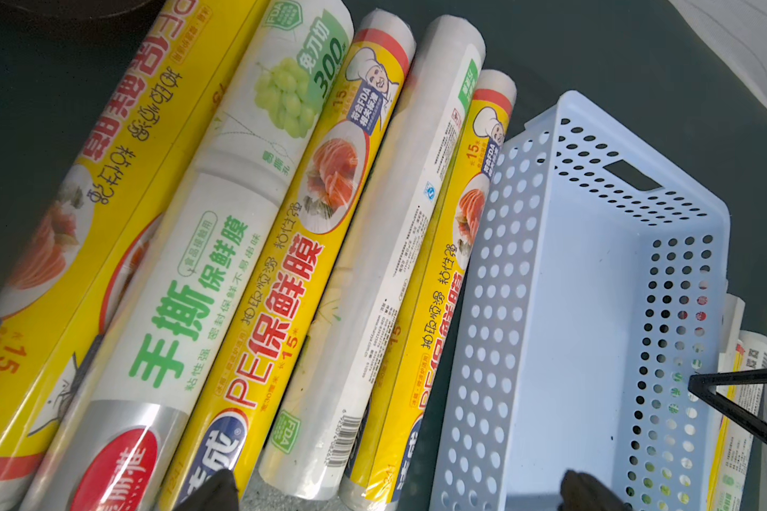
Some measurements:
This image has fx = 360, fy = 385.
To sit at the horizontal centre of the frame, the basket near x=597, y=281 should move left.
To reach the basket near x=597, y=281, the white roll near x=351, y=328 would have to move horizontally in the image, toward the right.
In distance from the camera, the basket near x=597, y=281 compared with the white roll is farther.
